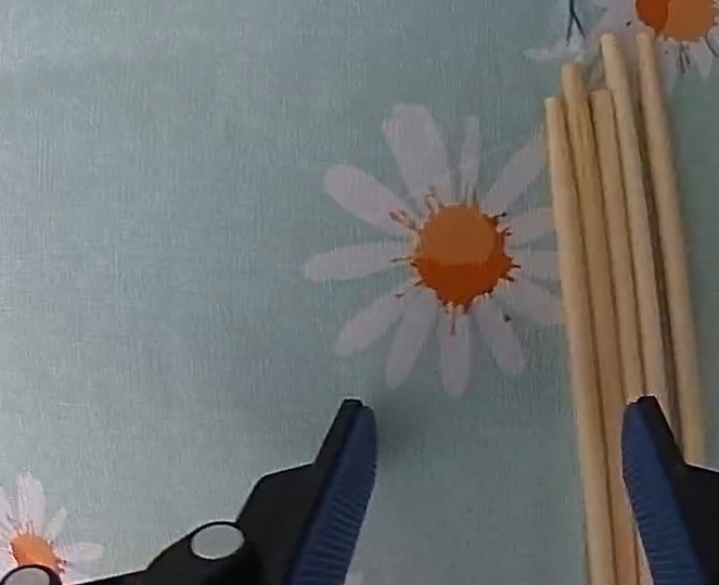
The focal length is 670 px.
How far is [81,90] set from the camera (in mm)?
127

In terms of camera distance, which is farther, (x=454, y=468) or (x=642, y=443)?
(x=454, y=468)

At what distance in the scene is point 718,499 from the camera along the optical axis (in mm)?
82

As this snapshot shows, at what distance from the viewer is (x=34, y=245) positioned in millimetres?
129

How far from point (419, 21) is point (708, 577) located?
0.368 feet

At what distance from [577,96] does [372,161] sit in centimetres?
4.4

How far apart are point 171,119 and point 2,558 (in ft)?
0.348

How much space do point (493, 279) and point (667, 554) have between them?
2.52 inches

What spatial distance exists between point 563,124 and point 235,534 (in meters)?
0.097

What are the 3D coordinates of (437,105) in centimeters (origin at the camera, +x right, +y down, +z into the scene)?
(1.5, -3.7, 12.9)

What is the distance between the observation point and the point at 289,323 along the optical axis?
0.130 metres

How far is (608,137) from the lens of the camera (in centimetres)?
12.7

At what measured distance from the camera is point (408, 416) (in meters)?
0.132

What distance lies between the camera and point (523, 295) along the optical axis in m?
0.131

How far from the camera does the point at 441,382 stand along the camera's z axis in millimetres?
131

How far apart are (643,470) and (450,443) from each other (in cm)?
4.1

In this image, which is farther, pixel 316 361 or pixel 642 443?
pixel 316 361

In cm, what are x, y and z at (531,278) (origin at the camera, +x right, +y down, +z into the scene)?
(3.4, -0.3, 13.1)

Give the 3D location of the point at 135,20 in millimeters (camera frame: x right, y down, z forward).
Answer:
(-49, -55, 127)

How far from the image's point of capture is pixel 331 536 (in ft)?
0.310

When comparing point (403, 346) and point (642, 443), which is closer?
point (642, 443)
